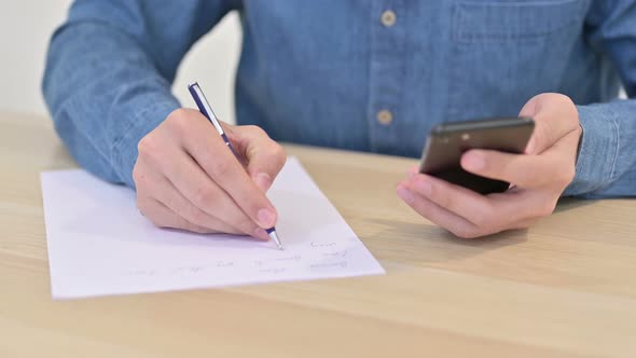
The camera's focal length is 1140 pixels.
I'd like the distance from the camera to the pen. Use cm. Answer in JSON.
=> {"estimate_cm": 80.5}
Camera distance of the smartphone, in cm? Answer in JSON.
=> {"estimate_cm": 71.7}
